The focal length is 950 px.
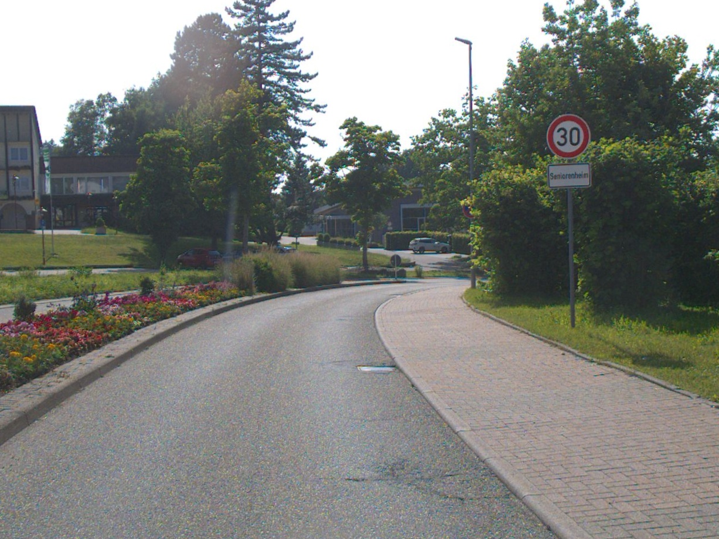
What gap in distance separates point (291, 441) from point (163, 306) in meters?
11.8

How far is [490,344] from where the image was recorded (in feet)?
44.5

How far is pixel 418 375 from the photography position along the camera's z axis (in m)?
10.9

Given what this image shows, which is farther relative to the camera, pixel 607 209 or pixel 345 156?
pixel 345 156

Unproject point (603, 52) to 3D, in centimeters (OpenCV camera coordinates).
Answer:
(723, -612, 2790)

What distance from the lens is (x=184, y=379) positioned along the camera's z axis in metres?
10.9

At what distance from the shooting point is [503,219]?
22088 mm

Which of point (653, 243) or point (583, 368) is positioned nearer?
point (583, 368)

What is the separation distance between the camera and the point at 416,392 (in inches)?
388

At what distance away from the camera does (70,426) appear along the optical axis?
8.08 meters

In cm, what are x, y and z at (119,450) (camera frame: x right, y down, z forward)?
(-182, 130, 719)

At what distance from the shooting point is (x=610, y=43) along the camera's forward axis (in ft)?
92.9

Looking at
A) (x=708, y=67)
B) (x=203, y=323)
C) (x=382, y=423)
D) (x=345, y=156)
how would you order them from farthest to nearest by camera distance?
(x=345, y=156), (x=708, y=67), (x=203, y=323), (x=382, y=423)

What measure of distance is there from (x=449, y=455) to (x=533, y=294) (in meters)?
15.5

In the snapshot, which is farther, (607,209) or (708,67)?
(708,67)

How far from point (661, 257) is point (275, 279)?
15477 millimetres

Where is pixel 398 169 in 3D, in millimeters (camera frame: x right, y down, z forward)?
(2535, -6165, 60961)

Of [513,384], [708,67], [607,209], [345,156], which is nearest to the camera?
[513,384]

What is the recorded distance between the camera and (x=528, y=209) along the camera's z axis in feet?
71.0

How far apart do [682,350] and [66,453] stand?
7.08 m

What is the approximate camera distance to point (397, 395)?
9.73 m

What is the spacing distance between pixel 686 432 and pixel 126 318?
11.0m

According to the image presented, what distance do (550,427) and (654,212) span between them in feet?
31.7
